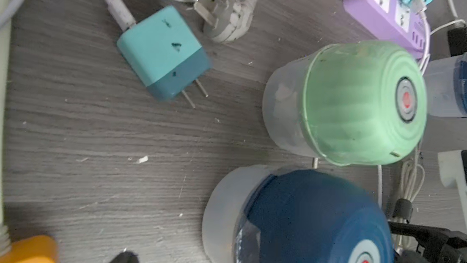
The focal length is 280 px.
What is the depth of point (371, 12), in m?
0.329
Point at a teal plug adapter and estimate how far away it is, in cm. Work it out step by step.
Position in the image: (162, 53)
Opposite edges: (142, 81), (198, 41)
Size in pixels = sqrt((198 - 142)^2 + (81 - 41)^2) = 69 px
True size ≈ 4.3 cm
Depth = focal length * true size / size in pixels = 280 * 4.3 / 69 = 17.4 cm
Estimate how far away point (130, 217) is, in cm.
18.4
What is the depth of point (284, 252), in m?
0.140
